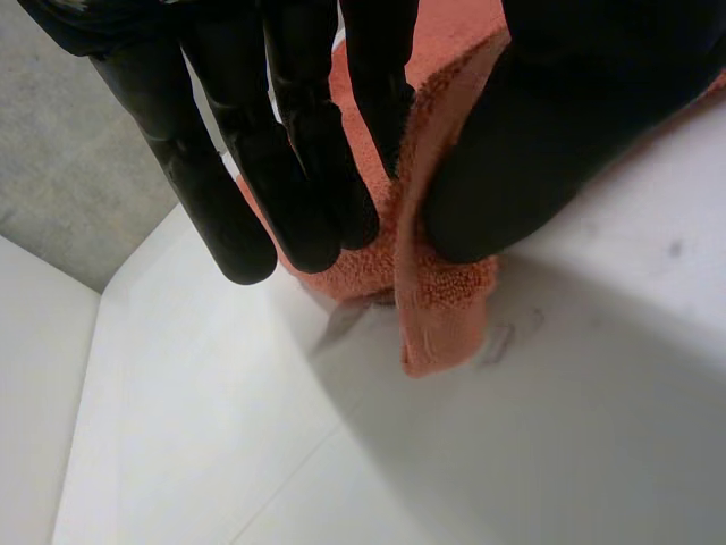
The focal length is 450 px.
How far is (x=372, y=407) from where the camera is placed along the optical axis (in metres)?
0.16

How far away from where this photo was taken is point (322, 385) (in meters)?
0.18

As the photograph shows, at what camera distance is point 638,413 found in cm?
10.4

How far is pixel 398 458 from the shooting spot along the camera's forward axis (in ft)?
0.46

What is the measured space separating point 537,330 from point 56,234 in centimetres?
64.1

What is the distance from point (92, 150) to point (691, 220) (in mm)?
636

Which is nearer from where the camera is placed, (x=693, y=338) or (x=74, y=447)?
(x=693, y=338)

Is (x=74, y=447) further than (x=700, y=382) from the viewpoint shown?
Yes

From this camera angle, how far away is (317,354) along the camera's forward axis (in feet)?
0.66

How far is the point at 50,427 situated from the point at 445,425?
13.78 inches

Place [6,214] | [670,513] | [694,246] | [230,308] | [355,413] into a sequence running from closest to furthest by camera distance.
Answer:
[670,513]
[694,246]
[355,413]
[230,308]
[6,214]

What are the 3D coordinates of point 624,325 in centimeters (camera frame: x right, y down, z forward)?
(6.9, 1.3, 11.8)

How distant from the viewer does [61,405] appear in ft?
1.23

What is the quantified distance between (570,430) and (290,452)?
4.21 inches

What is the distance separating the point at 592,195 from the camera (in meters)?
0.15

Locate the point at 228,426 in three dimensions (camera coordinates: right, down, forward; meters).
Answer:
(-0.065, 0.072, 0.213)

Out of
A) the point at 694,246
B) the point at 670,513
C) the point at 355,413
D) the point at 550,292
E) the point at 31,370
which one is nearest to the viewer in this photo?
the point at 670,513

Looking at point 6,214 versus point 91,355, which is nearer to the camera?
point 91,355

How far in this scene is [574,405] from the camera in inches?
4.50

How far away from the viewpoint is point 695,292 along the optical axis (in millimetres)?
111

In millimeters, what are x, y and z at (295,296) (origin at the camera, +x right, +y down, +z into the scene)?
(-38, 11, 244)

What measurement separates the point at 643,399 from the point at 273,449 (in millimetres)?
136

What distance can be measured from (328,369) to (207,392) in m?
0.10
